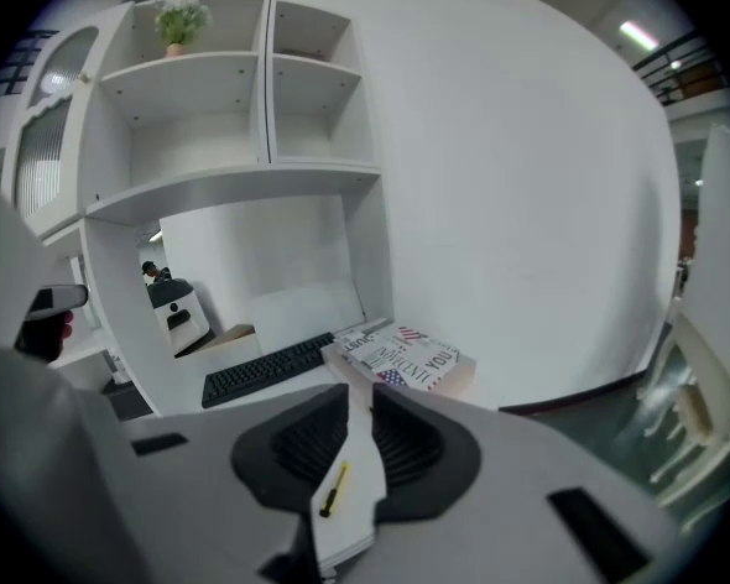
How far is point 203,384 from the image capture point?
1.435 feet

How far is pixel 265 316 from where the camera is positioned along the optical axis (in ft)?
1.893

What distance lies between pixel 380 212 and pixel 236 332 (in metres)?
1.068

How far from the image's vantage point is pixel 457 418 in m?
0.062

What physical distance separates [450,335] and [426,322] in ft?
0.408

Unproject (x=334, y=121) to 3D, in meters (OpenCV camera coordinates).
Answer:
(-0.104, -0.592, 0.509)

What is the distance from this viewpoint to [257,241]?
87.4 centimetres

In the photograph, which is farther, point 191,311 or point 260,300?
point 191,311

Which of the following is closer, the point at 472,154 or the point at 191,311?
the point at 472,154

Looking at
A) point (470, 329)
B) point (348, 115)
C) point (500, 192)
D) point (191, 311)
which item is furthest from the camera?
point (191, 311)

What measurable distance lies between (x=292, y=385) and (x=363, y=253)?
46.9 cm

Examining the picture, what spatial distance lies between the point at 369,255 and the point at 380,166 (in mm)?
277

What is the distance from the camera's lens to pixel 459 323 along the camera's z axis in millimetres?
721

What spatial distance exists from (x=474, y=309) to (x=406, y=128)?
28.17 inches

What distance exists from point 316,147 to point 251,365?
0.757m

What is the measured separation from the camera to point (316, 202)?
750mm

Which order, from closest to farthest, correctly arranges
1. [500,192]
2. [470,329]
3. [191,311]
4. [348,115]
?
[348,115]
[500,192]
[470,329]
[191,311]

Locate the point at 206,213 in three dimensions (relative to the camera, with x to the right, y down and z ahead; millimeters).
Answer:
(-960, -473, 871)

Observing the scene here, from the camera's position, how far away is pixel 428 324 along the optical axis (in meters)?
0.766

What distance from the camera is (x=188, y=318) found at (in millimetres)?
911

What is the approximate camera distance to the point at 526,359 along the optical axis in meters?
0.707

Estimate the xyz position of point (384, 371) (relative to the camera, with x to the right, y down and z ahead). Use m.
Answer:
(0.036, 0.150, 0.336)

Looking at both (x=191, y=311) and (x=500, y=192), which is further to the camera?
(x=191, y=311)
